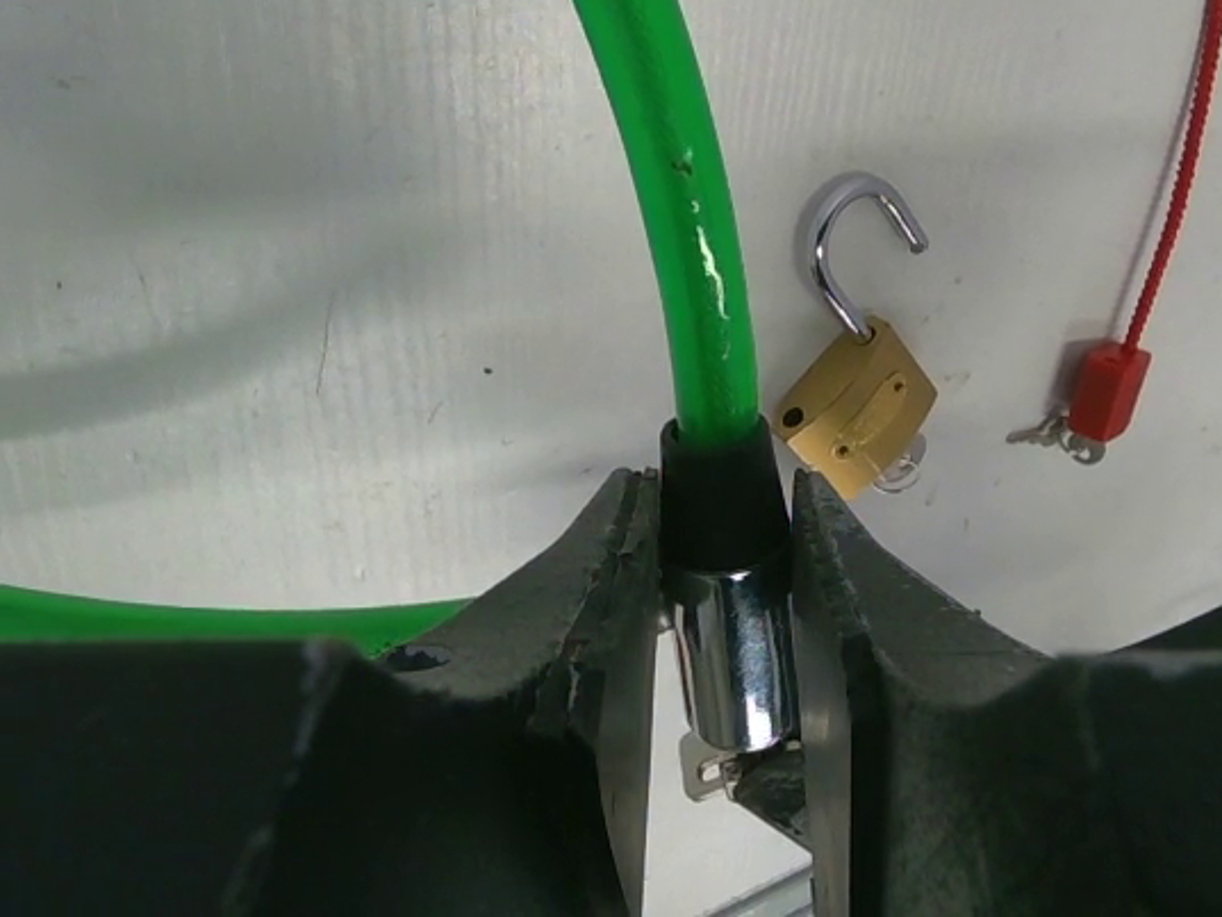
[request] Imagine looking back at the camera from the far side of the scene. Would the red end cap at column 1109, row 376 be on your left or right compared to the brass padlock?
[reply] left
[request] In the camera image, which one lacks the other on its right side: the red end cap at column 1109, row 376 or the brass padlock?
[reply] the red end cap
